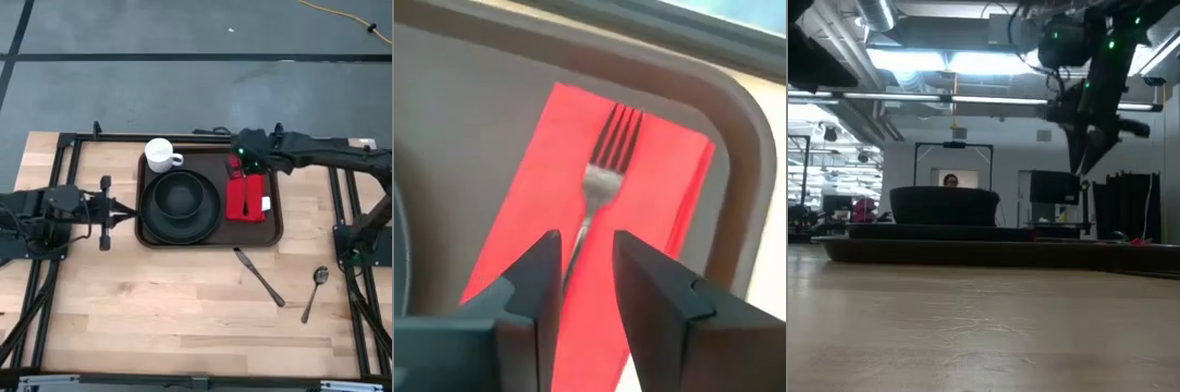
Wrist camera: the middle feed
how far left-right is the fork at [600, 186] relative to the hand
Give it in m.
right 0.023 m
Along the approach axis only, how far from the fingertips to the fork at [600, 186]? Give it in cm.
approx. 13.0 cm
